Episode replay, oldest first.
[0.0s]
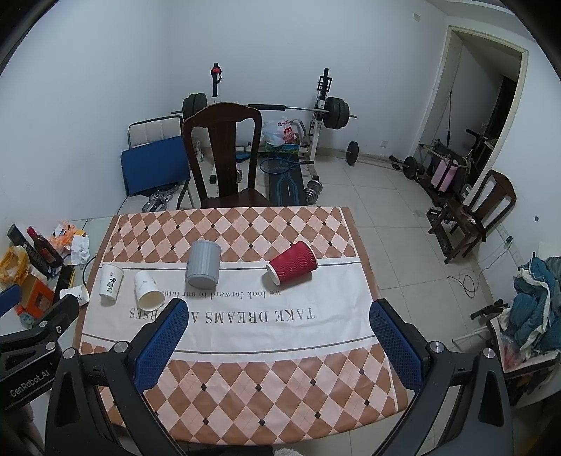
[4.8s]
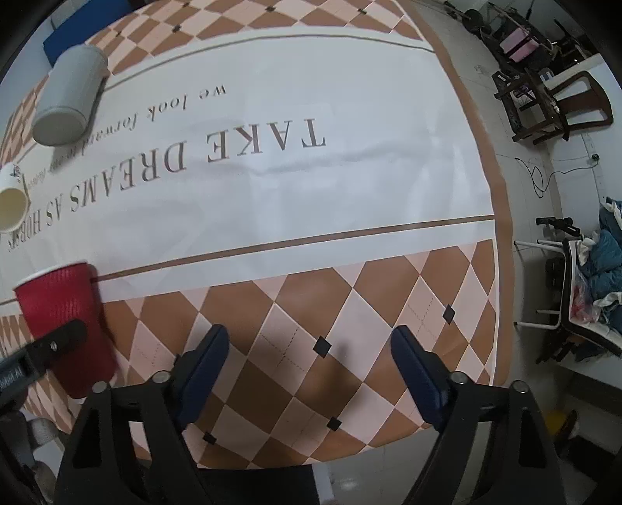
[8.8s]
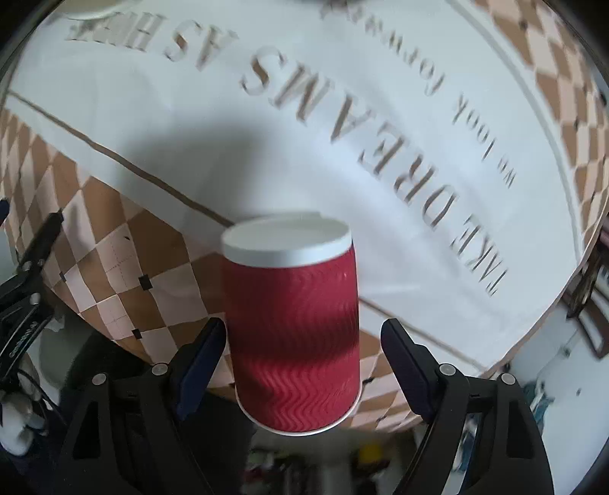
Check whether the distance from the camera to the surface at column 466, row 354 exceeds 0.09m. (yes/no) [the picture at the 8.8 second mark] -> Yes.
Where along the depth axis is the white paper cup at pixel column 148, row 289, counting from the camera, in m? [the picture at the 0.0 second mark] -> Around 0.43m.
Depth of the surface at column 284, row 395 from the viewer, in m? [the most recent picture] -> Around 0.10m.
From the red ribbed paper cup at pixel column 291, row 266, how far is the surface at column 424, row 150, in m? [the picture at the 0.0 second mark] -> Around 3.02m.
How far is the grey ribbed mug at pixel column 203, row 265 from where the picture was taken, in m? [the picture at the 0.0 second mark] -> Around 0.48m.
